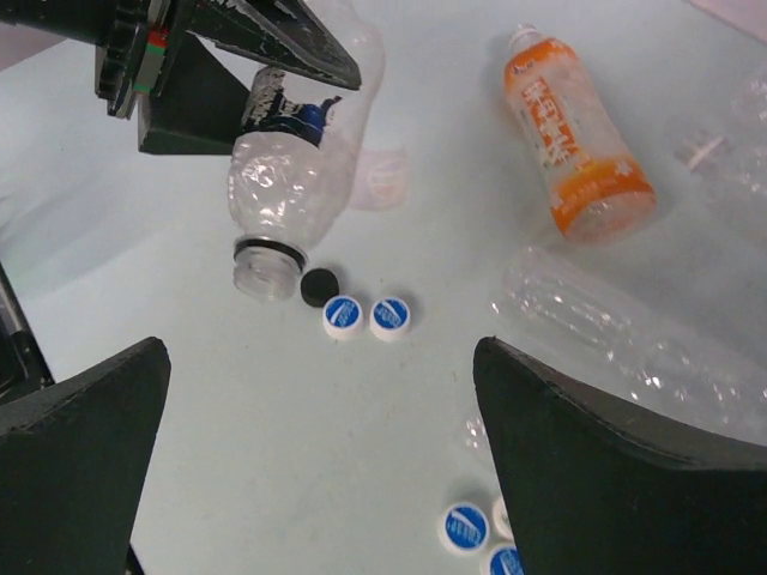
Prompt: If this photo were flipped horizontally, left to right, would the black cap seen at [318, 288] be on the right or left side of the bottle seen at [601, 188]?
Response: right

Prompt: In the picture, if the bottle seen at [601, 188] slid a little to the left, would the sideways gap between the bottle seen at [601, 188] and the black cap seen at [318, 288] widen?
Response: no

